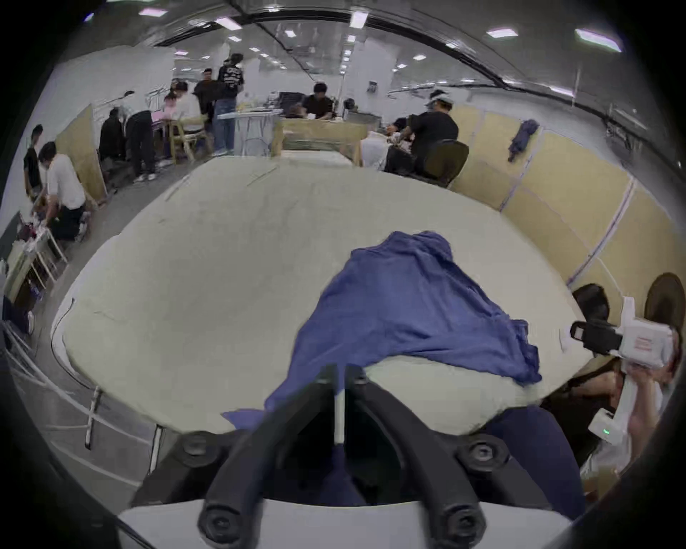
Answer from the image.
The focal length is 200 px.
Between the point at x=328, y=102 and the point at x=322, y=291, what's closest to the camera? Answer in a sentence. Comparing the point at x=328, y=102 and the point at x=322, y=291, the smaller distance from the camera belongs to the point at x=322, y=291.
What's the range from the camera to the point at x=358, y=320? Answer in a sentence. The point at x=358, y=320 lies at roughly 356 mm from the camera.
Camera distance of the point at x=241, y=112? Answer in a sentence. The point at x=241, y=112 is at a depth of 1131 mm.
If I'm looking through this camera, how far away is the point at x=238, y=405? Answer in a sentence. The z-distance from the camera to the point at x=238, y=405 is 231 mm.
